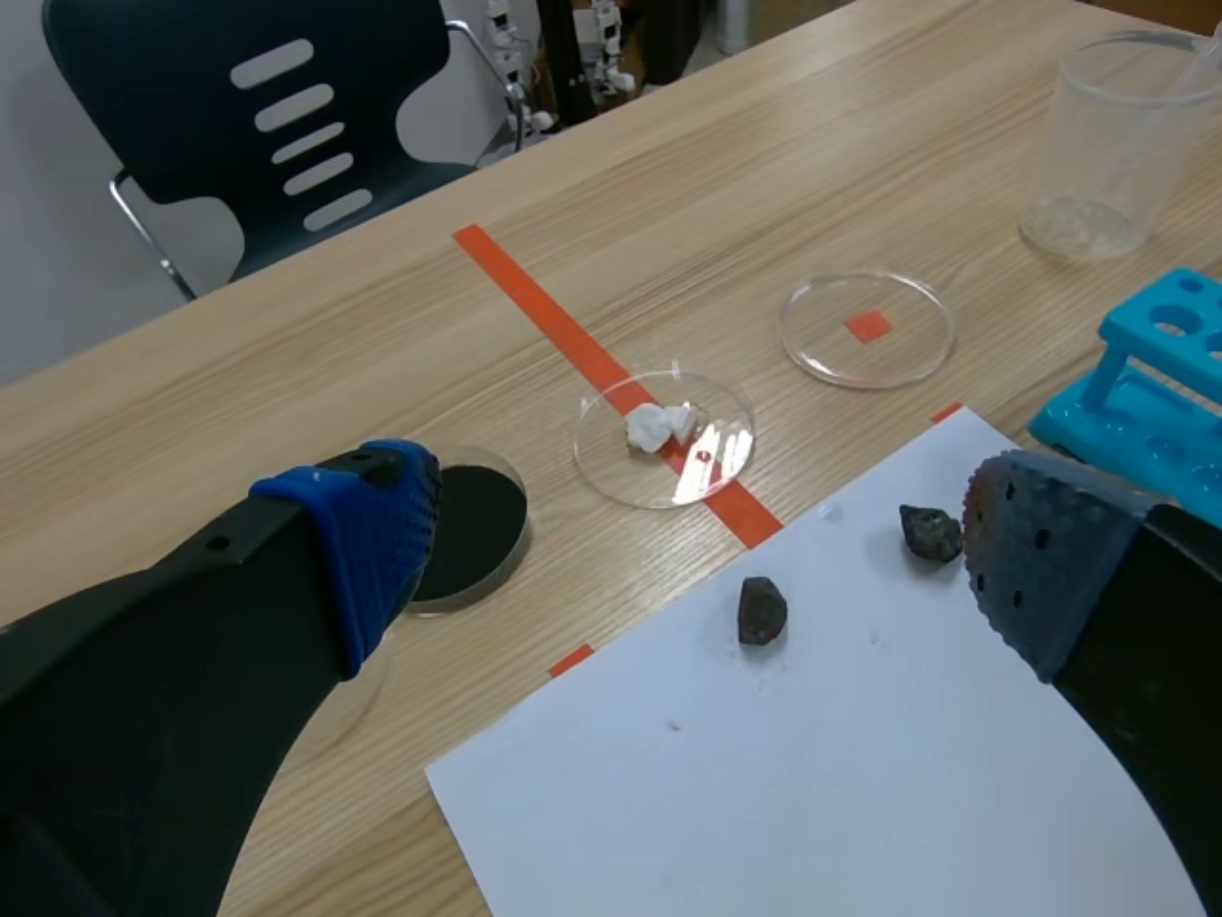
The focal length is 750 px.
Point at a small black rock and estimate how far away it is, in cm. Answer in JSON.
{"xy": [930, 533], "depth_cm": 30.8}
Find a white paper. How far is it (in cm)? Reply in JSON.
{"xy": [875, 763], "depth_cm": 27.2}
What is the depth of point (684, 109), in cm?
58.1
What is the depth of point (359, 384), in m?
0.435
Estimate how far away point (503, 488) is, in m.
0.366
